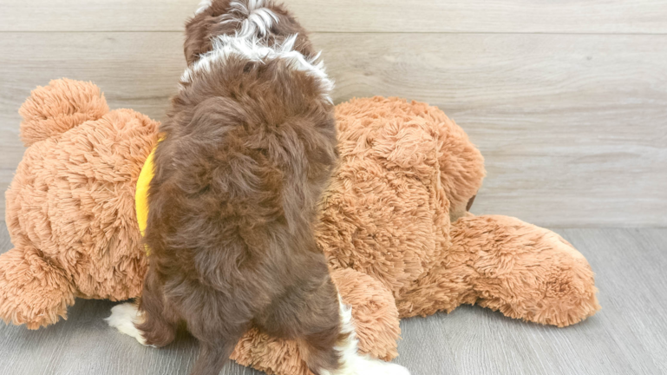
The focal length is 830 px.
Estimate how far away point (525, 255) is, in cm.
73.1
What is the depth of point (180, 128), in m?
0.617
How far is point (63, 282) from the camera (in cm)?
69.5
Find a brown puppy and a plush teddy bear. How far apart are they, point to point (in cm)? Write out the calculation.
Brown puppy: at (245, 200), depth ≈ 58.7 cm
Plush teddy bear: at (359, 226), depth ≈ 68.2 cm
Offset across the image ≈ 9.5 cm
Depth offset = 68.2 - 58.7 = 9.5 cm
Straight-line distance = √(offset across the image² + depth offset²) = √(9.5² + 9.5²) = 13.4 cm
